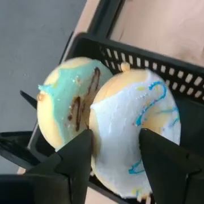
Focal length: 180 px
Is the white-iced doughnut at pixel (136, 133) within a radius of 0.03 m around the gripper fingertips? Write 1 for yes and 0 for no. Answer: 1
